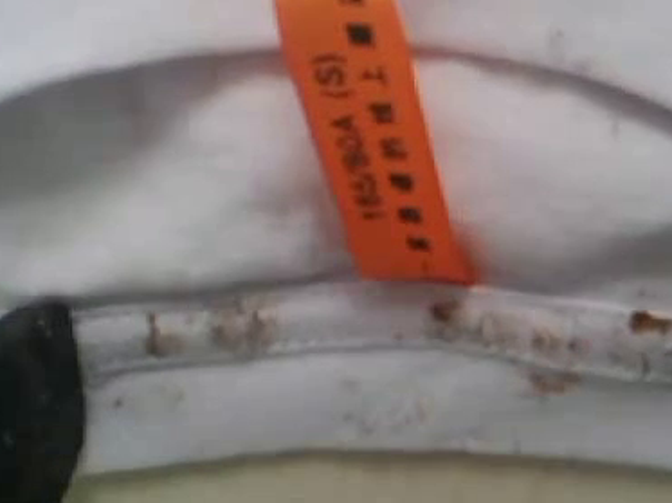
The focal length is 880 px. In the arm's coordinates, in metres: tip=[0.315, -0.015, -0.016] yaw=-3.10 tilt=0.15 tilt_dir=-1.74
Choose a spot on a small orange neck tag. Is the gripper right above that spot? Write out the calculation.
Small orange neck tag: at (341, 31)
Spot straight below the gripper: (426, 339)
Offset right in the picture ≈ -0.011 m
Offset up in the picture ≈ 0.046 m
Picture right, in the arm's axes = (cos(yaw), sin(yaw)) = (cos(-3.10), sin(-3.10)) = (-0.999, -0.042)
Picture up, in the arm's axes = (-sin(yaw), cos(yaw)) = (0.042, -0.999)
Move = offset right * picture right + offset up * picture up = -0.011 * (-0.999, -0.042) + 0.046 * (0.042, -0.999) = (0.013, -0.045) m
Goal = tip + move = (0.315, -0.015) + (0.013, -0.045) = (0.328, -0.060) m
Length of the move = sqrt(0.013^2 + (-0.045)^2) = 0.047 m
Lined up (within 0.02 m)? 0.047 >= 0.02, so no
